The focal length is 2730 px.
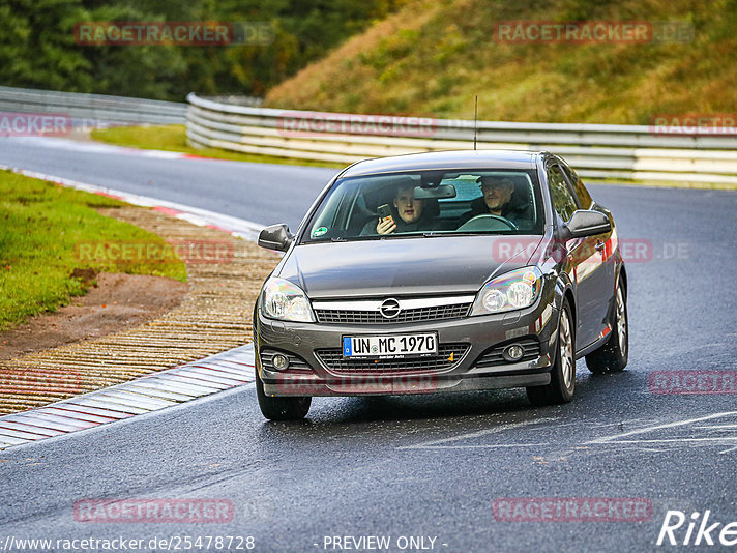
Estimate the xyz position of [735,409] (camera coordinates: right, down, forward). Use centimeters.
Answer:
(225, 82, 1673)

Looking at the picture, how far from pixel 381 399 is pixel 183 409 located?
1405 mm

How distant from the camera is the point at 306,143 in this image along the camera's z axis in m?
62.5

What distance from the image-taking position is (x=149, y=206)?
139 feet

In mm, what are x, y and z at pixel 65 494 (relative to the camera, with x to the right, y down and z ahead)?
(-1580, 1137, 14249)

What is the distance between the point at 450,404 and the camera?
18138mm

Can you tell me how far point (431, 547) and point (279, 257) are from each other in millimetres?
21161

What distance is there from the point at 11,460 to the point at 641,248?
19060 mm

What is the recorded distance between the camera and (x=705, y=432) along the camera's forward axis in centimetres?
1550

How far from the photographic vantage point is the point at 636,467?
13823mm

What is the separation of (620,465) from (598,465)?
112 mm

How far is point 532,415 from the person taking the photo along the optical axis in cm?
1679

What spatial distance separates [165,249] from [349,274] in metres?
17.0

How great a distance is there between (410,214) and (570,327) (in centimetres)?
164

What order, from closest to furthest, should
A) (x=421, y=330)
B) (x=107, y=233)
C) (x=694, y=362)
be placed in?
(x=421, y=330)
(x=694, y=362)
(x=107, y=233)

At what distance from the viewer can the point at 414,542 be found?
38.0 ft

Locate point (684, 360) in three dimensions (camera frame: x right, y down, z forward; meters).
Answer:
(2.38, 0.64, 20.55)

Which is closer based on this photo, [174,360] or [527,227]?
[527,227]

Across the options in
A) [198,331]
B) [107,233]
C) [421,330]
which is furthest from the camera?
[107,233]

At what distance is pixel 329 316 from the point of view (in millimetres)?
16595

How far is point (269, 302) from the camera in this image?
56.3ft

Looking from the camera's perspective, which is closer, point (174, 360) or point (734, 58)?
point (174, 360)
